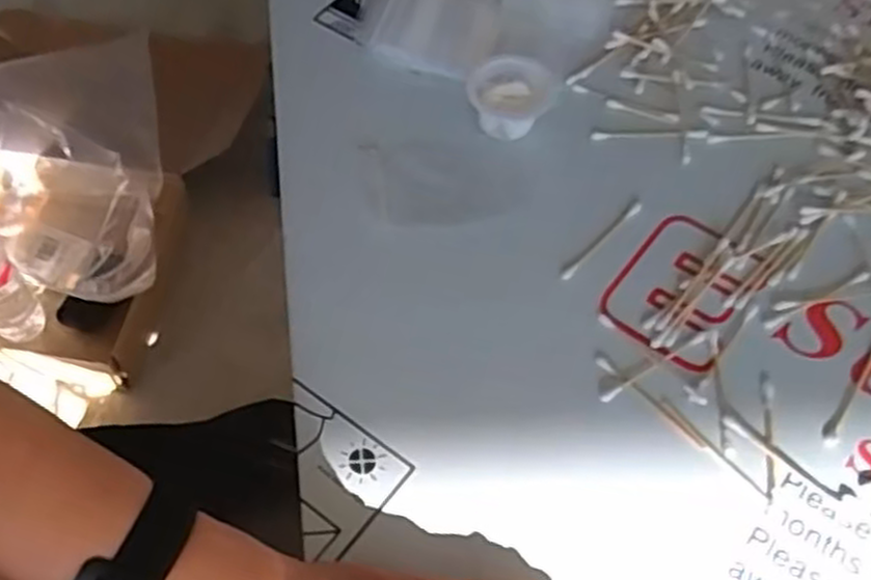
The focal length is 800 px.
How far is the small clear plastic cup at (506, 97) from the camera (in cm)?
50.7
